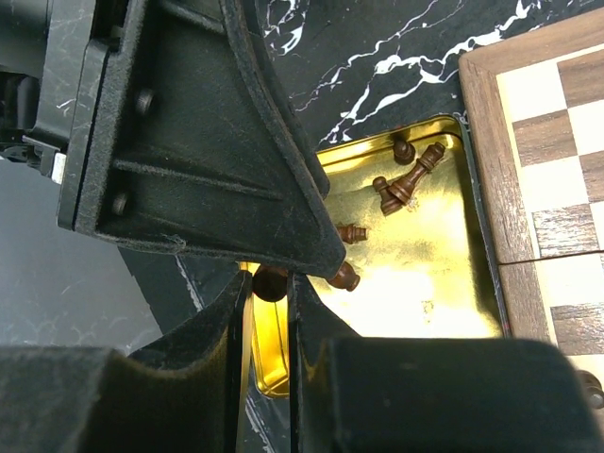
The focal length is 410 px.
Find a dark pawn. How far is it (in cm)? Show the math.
Position in the image: (403, 186)
Endpoints: (396, 198), (437, 142)
Apparent size = sqrt((437 - 396)^2 + (198 - 142)^2) = 69 px
Actual size: about 4.8 cm
Depth = focal length * actual size / apparent size = 410 * 4.8 / 69 = 28.5 cm
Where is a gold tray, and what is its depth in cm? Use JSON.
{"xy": [422, 296], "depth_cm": 29.8}
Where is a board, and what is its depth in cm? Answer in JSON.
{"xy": [578, 89], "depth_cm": 24.5}
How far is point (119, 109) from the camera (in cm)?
9.5
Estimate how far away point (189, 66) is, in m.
0.104
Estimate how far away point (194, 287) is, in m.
0.388
